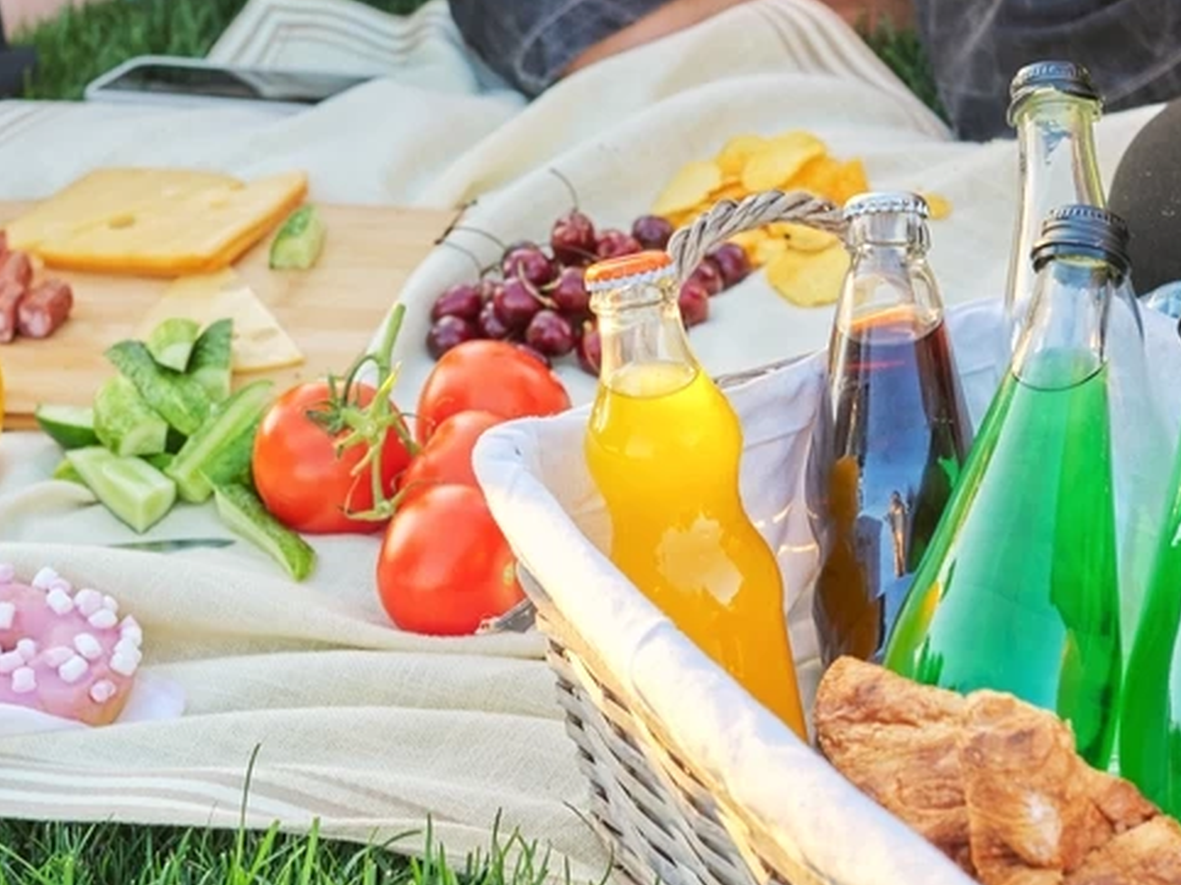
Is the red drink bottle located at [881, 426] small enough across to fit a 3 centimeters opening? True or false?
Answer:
false
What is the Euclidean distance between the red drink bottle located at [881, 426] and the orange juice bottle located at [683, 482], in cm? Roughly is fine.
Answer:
~9 centimeters
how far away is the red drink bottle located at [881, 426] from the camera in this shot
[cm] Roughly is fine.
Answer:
~133 centimeters
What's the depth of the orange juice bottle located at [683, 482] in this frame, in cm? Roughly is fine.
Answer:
~128 centimeters
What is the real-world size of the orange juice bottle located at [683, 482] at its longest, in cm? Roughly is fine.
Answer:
~18 centimeters
